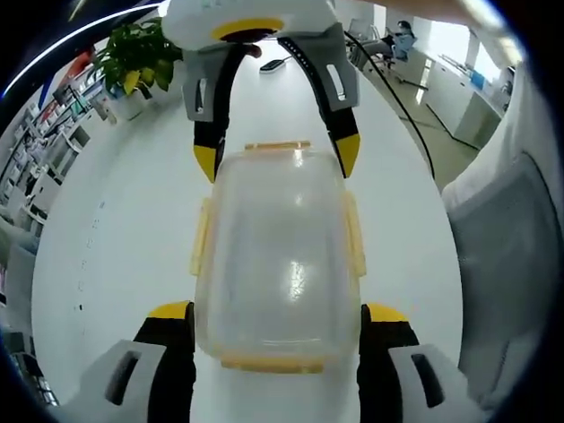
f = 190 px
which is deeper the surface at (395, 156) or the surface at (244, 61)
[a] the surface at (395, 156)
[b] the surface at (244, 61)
b

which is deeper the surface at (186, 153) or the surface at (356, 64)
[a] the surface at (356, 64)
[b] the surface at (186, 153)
a

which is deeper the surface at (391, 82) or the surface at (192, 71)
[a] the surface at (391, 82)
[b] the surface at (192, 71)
a

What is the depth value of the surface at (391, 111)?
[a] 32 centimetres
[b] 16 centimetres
a

